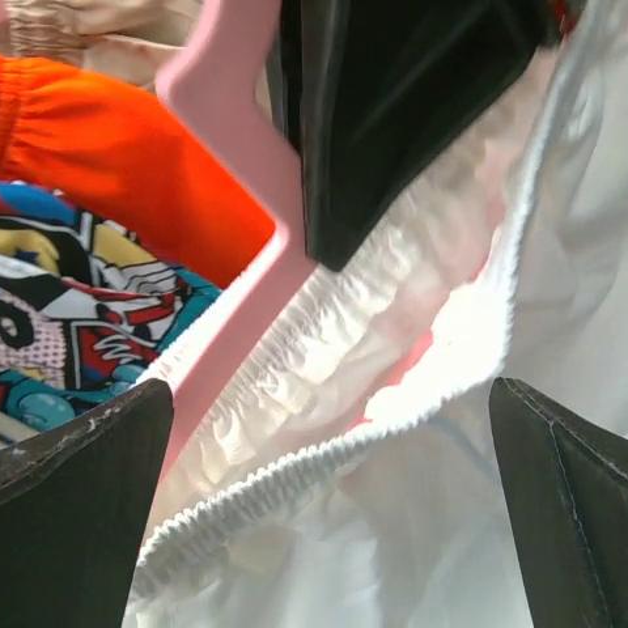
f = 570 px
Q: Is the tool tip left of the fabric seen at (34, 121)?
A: no
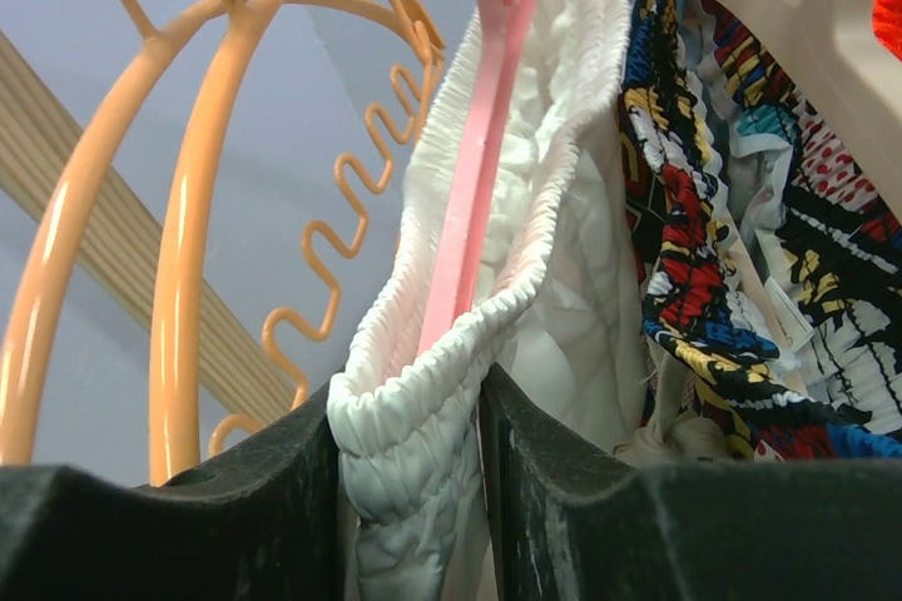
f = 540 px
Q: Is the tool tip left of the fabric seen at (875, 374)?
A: yes
